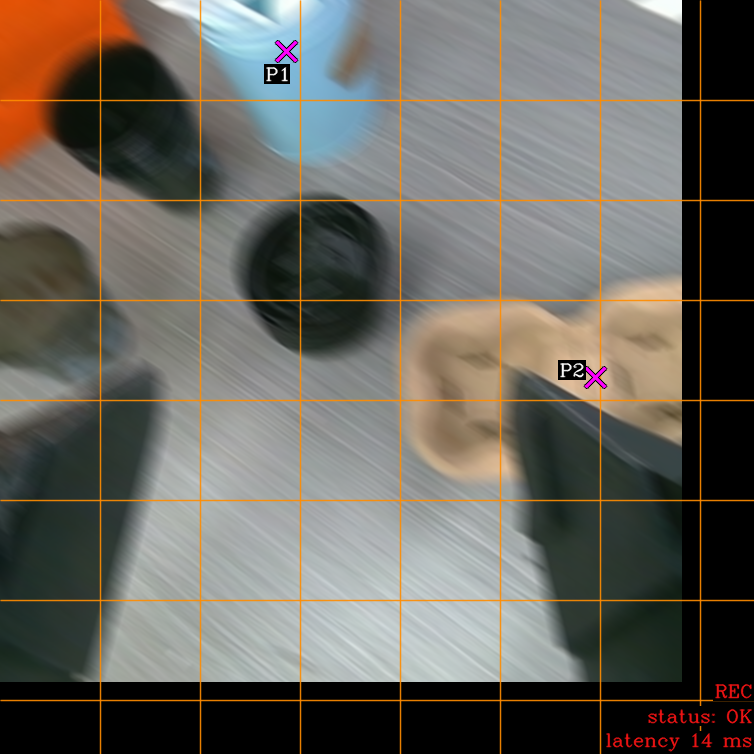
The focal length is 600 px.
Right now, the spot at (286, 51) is 11.1 inches from the gripper tips.
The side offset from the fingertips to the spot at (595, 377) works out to 6.0 inches to the right.
